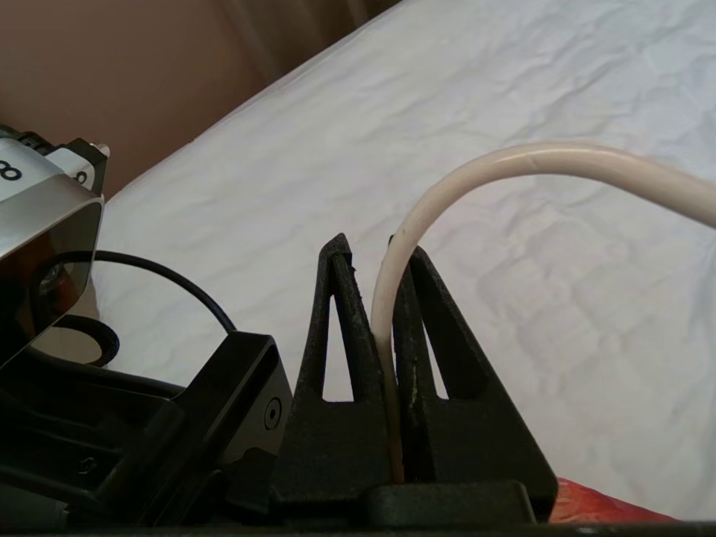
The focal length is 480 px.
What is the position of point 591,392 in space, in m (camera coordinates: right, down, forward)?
(0.203, 0.108, 0.424)

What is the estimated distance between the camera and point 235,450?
142 mm

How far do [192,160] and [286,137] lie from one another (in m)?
0.15

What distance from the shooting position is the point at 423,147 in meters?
0.60

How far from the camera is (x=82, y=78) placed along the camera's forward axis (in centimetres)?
127.4

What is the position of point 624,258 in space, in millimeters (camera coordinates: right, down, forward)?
(255, -10, 468)

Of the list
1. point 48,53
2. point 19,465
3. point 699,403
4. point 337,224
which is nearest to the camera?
point 19,465

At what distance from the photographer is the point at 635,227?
1.577 feet

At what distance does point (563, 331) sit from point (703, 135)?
263 mm

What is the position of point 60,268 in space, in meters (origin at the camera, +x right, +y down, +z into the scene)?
(-0.067, 0.000, 0.106)

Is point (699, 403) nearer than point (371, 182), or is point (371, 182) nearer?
point (699, 403)

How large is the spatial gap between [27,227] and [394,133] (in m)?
0.57

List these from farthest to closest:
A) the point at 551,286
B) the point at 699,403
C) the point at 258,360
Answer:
the point at 551,286, the point at 699,403, the point at 258,360

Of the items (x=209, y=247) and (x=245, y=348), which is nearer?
(x=245, y=348)

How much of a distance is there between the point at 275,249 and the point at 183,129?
44.32 inches

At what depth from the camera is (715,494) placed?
0.37m

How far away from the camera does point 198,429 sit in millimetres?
129

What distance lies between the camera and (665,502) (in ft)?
1.23

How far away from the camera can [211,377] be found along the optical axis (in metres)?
0.14

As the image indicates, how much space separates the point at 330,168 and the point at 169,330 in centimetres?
28.9

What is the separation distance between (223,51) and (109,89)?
35.7 cm

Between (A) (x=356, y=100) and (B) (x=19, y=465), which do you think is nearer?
(B) (x=19, y=465)

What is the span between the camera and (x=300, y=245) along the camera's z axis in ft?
1.92
